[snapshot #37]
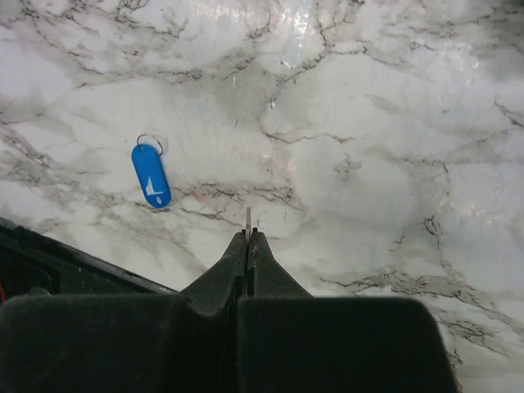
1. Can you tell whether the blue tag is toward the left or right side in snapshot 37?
left
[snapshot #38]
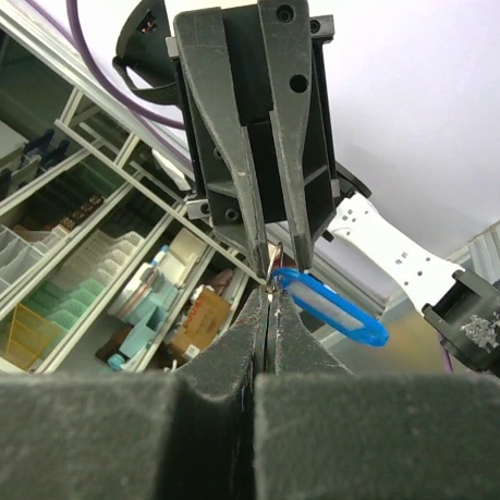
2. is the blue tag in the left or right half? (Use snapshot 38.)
right
